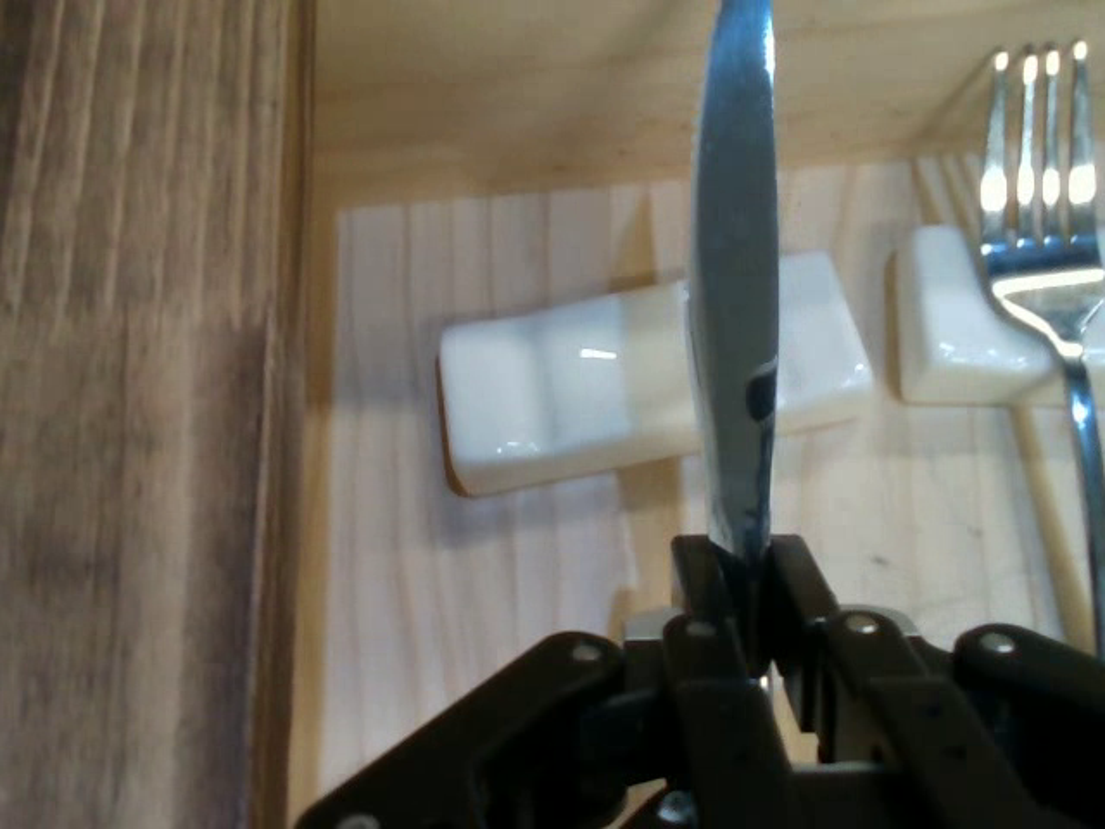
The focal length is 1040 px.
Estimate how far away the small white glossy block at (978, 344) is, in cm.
25.5
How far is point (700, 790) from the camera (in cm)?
9.7
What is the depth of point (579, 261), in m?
0.29
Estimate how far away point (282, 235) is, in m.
0.18
